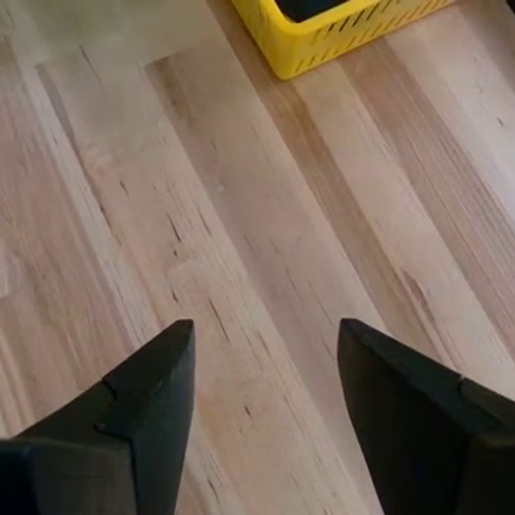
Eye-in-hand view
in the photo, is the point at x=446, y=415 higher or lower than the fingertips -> Lower.
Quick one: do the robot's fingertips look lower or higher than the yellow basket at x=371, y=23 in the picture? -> Lower.
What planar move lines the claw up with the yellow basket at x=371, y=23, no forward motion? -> Right: 5.1 centimetres, then up: 8.1 centimetres.
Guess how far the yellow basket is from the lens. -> 20.3 centimetres.
